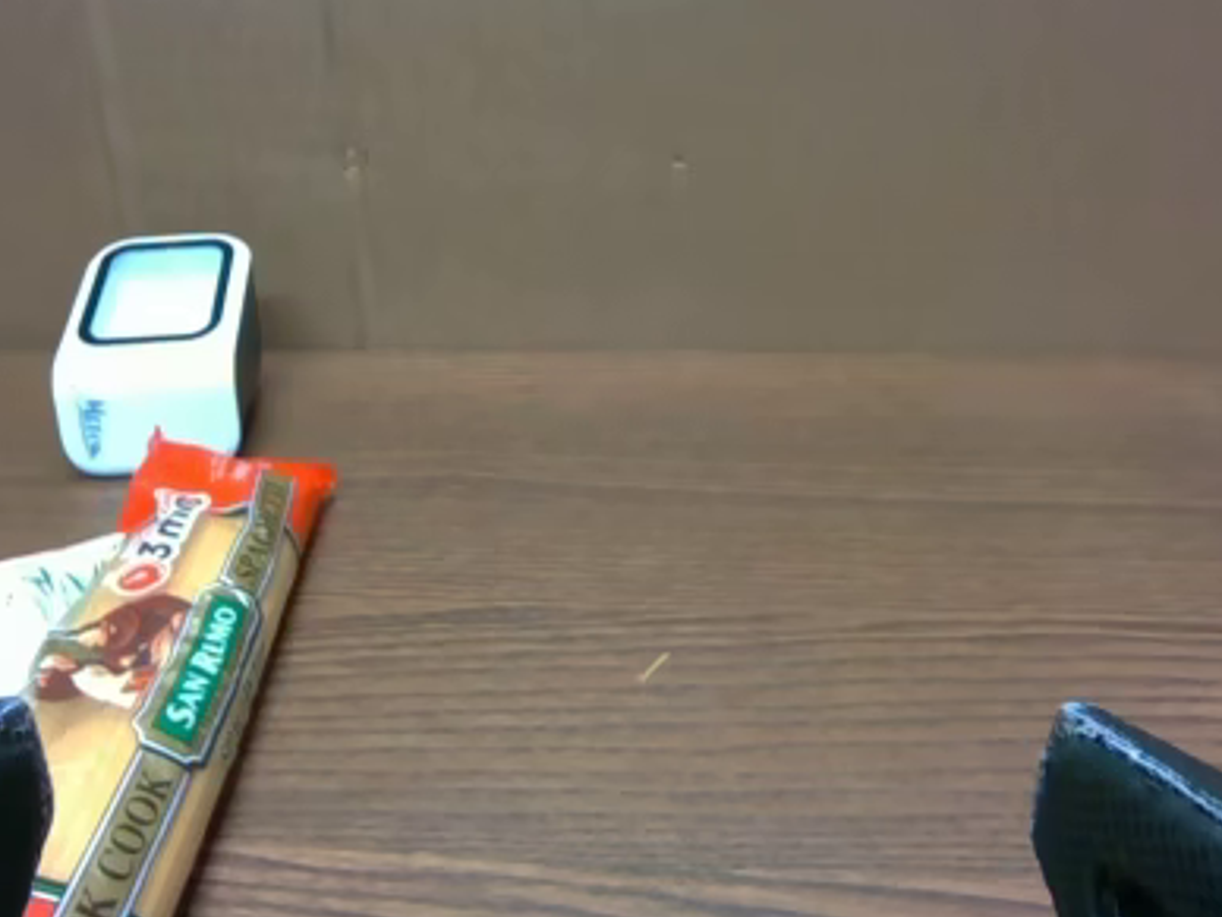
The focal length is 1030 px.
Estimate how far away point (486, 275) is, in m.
0.64
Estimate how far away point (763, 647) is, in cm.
39.0
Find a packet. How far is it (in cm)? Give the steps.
Position in the image: (149, 666)
Endpoints: (37, 663), (241, 738)
Size in pixels = √((241 - 37)² + (738 - 663)²) = 217 px
Physical size ≈ 7.0 cm
Depth = focal length × physical size / size in pixels = 1030 × 7.0 / 217 = 33.2 cm
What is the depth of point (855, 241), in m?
0.61
